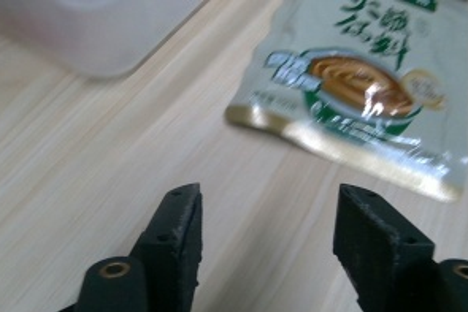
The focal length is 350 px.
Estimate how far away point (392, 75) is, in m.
0.193
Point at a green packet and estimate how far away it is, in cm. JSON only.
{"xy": [354, 84], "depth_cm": 18.3}
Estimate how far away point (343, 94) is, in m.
0.180
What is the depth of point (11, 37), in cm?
18.6
